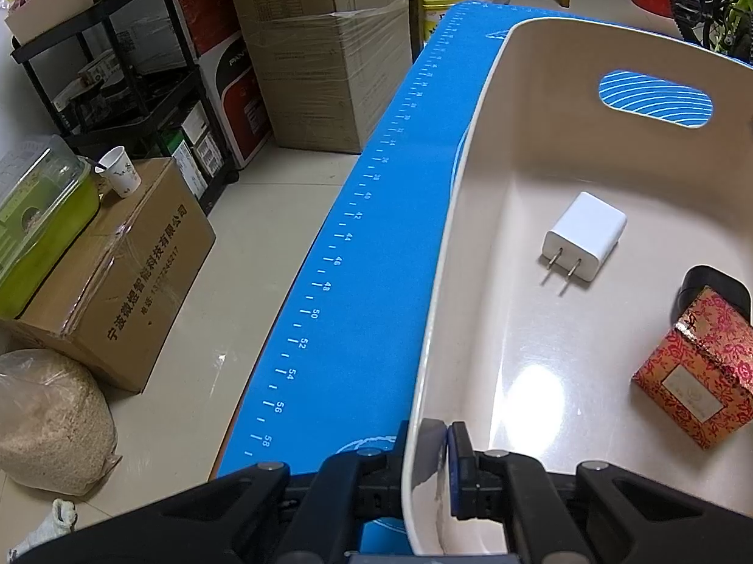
If a vertical line is drawn on the image halfway between the black shelf cart and the white plug charger, is the black shelf cart to its left or right? Left
After trading the spots of the black shelf cart and the white plug charger, which way would the black shelf cart have moved in the picture, right or left? Right
Sliding a ruler held flat across the picture from its bottom edge upward, which of the white plug charger or the black shelf cart does the ruler reach first? The white plug charger
If something moved straight from the lens to each object at the same pace, which trip, to the black shelf cart or the white plug charger, would be quicker? The white plug charger
Moving at the same steady speed straight from the camera, which could the gripper reach first, the white plug charger or the black shelf cart? The white plug charger
